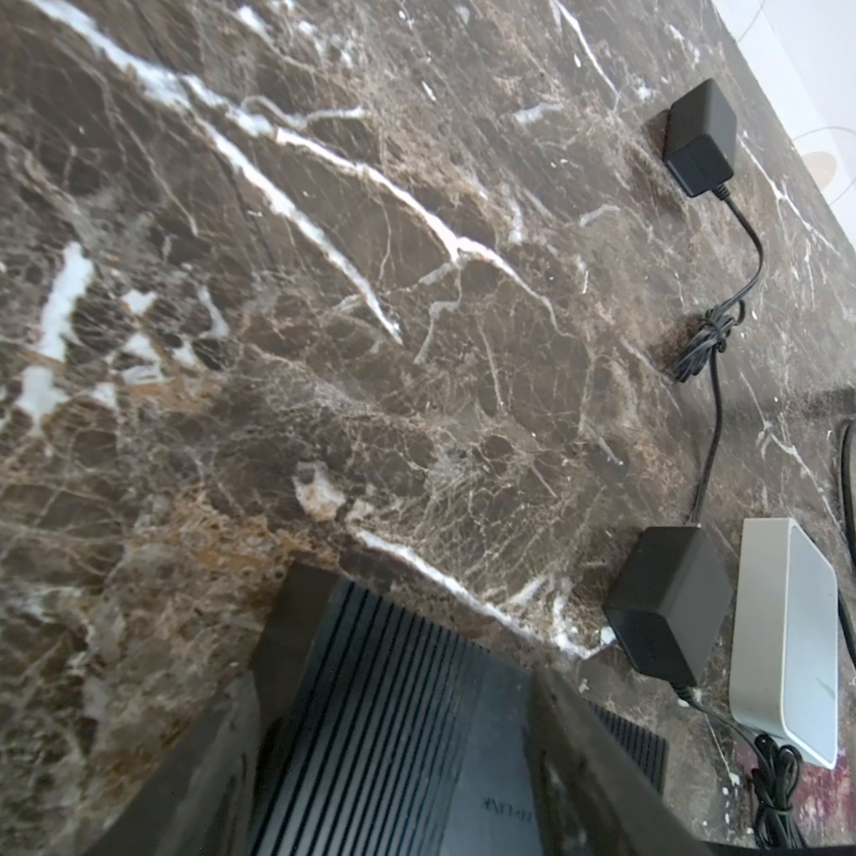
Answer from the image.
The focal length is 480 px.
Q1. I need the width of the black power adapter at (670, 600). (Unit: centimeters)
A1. 4.5 centimetres

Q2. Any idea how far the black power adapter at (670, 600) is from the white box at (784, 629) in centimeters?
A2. 11.1 centimetres

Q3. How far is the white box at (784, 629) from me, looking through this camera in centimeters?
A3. 23.7 centimetres

